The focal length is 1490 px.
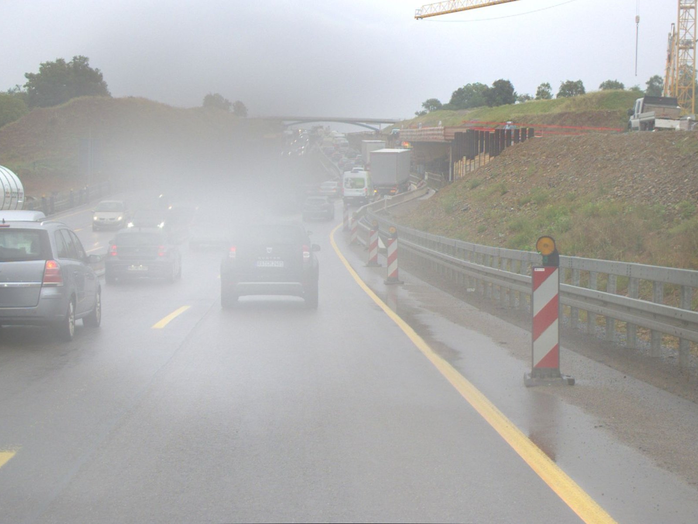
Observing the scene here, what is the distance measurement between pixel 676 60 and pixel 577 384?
10.9 ft

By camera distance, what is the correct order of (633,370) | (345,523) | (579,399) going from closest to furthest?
(345,523), (579,399), (633,370)

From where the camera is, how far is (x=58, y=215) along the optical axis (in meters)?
18.9

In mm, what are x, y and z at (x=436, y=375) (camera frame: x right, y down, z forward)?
(889, 1145, 15142)

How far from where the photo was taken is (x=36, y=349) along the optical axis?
1876cm

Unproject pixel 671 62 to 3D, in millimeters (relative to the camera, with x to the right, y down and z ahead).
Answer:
(3165, -1947, 14703)

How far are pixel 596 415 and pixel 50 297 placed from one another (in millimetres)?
8456

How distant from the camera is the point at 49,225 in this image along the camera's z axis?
18849 mm

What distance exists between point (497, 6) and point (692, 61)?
6.50 feet

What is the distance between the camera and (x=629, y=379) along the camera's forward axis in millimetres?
14971

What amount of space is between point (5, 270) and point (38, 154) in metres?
1.49

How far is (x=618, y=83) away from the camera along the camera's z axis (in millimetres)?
14825

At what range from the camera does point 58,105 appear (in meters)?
18.8

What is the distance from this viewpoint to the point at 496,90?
1497 cm

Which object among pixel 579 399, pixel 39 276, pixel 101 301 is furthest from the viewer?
pixel 101 301

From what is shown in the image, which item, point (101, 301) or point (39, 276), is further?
point (101, 301)

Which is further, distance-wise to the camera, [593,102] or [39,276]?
[39,276]

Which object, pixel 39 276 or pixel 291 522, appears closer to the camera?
pixel 291 522

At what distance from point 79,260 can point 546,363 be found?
6762 mm

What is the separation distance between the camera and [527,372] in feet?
49.3

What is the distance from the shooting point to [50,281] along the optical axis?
734 inches

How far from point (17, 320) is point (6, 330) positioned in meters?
0.22

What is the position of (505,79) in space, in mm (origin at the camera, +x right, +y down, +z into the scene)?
(1571, -1814, 14985)
